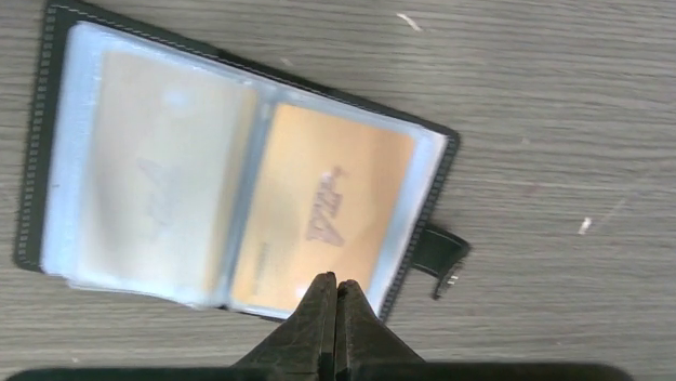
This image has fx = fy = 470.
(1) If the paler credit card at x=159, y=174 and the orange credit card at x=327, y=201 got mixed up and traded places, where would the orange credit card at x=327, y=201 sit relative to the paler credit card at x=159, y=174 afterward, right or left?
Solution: left
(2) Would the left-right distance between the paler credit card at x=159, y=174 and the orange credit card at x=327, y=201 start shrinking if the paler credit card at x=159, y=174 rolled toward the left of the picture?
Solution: no
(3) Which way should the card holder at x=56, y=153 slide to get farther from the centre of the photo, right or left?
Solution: left
